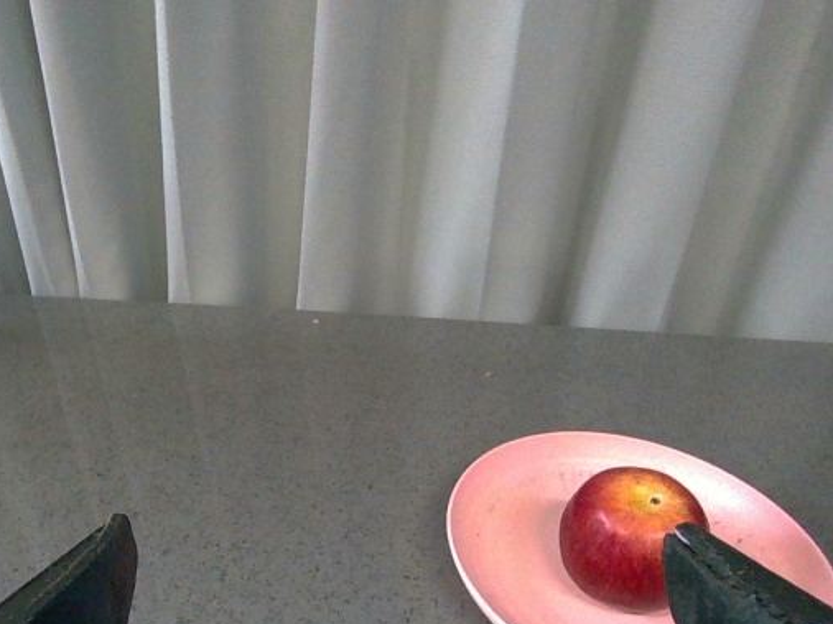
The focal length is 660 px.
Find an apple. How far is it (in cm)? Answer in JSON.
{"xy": [618, 519], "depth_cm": 35.5}
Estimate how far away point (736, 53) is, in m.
0.556
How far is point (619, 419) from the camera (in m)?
0.563
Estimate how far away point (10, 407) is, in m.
0.585
